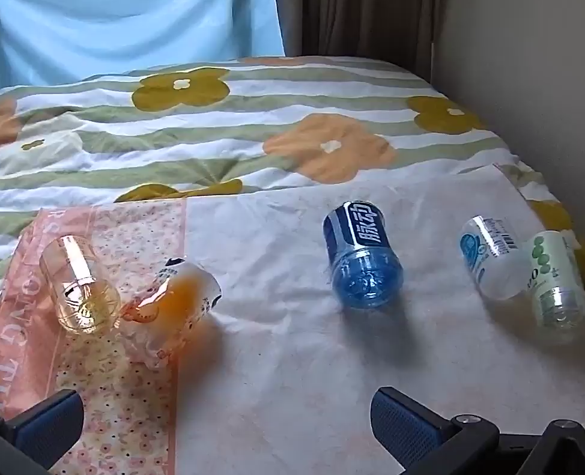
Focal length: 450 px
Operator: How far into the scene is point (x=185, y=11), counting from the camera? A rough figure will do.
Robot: 145 centimetres from the camera.
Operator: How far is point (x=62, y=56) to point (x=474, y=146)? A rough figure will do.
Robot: Roughly 140 centimetres.
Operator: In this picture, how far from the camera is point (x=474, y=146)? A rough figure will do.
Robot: Depth: 97 centimetres.
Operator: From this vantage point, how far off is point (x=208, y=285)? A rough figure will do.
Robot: It's roughly 37 centimetres from the lens.
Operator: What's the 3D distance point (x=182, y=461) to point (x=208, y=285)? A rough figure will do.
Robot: Roughly 14 centimetres in a straight line.
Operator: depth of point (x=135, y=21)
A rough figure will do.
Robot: Maybe 141 centimetres.
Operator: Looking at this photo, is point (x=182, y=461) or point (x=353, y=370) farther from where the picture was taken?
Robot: Looks like point (x=353, y=370).
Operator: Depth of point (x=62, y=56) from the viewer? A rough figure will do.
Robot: 141 centimetres from the camera.
